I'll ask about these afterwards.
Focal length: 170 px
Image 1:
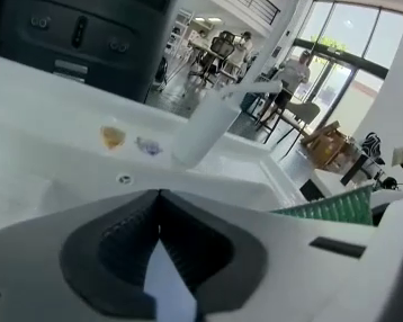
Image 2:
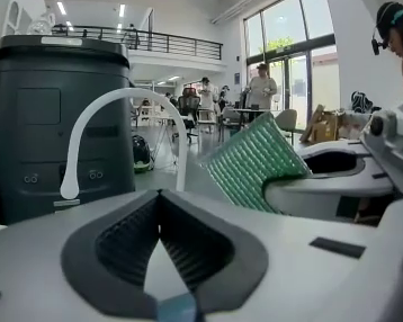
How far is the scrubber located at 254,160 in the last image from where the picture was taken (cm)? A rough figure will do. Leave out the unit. 15
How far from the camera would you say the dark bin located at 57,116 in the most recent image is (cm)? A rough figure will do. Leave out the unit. 41
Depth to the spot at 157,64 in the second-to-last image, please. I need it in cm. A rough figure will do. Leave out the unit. 51
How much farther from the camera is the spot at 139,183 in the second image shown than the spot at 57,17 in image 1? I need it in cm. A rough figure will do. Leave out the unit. 166
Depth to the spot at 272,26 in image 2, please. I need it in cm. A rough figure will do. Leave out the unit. 491
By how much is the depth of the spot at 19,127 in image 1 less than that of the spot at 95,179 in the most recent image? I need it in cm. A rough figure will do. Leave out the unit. 44
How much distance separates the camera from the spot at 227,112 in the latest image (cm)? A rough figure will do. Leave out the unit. 413
